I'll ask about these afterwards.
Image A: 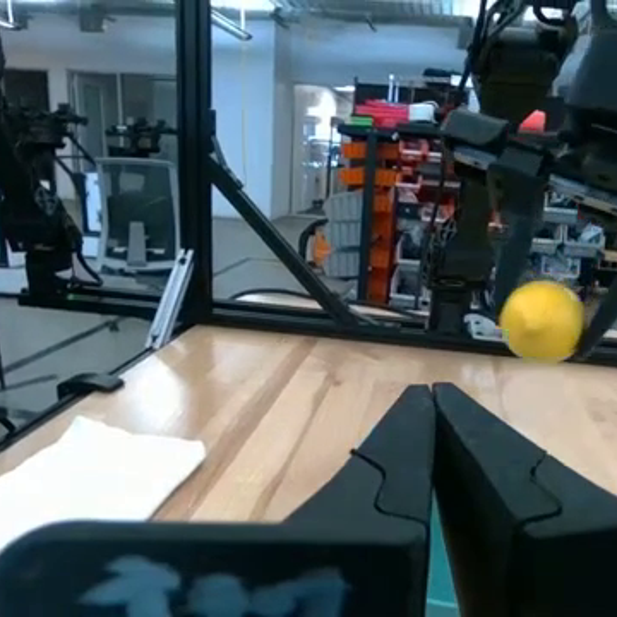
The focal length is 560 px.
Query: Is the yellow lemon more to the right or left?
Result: right
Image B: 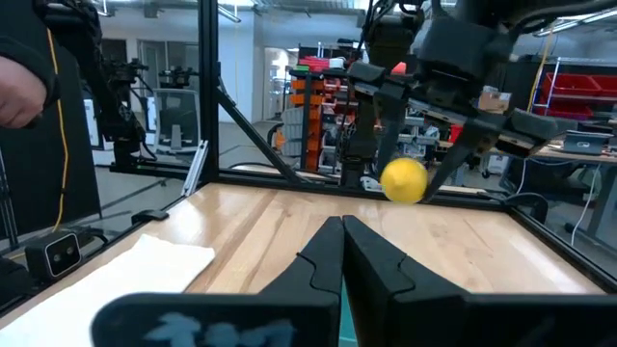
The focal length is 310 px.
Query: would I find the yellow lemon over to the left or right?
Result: right
